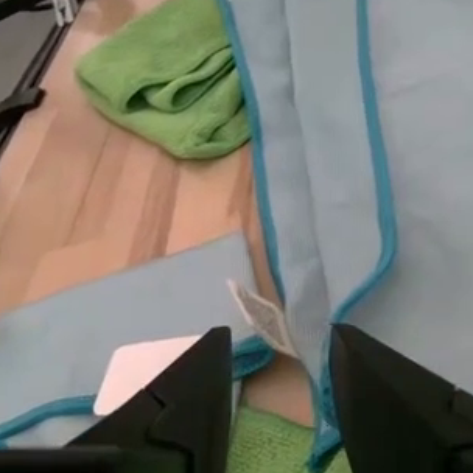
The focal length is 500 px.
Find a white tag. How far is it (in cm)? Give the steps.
Pixel: (265, 316)
Endpoints: (227, 280), (293, 346)
Size in the image = √((293 − 227)² + (346 − 280)²) = 93 px
Real size ≈ 3.6 cm
Depth = focal length × real size ÷ size in the image = 500 × 3.6 ÷ 93 = 19.4 cm
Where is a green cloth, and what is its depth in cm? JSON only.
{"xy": [157, 77], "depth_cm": 34.6}
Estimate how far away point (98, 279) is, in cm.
26.4
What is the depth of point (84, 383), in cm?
22.2
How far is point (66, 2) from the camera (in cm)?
55.5
